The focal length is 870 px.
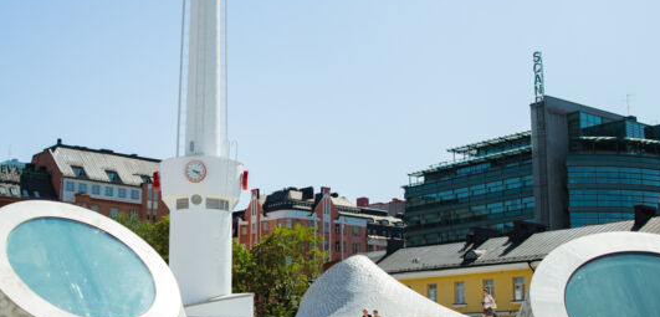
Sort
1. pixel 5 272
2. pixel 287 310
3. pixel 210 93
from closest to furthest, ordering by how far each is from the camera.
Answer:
pixel 5 272 → pixel 210 93 → pixel 287 310

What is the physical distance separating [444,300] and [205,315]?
66.5ft

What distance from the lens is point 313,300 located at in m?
42.9

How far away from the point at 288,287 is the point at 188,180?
3093 centimetres

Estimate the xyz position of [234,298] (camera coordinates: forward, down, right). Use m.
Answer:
(48.43, 7.88, -5.39)

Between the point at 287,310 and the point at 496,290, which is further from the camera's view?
the point at 287,310

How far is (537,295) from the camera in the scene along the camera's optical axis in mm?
14361

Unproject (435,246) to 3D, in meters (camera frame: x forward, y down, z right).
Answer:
(67.37, 6.78, 8.00)

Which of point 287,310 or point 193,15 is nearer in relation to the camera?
point 193,15

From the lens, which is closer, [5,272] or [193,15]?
[5,272]

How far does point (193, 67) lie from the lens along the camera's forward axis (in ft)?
174

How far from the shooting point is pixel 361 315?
131 ft

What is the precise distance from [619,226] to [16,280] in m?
50.3

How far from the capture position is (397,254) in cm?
7000

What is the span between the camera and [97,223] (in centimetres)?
1854

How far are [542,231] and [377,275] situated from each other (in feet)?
78.0

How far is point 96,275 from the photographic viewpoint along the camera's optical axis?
17127 mm

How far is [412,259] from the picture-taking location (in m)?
66.5

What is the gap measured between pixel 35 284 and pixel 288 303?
63.0 meters

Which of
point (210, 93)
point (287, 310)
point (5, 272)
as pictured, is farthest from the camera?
point (287, 310)

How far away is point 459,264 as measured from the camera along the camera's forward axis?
61.3 metres

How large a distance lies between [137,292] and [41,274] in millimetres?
2114

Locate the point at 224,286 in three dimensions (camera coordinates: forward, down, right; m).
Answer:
(51.28, 7.61, -6.29)
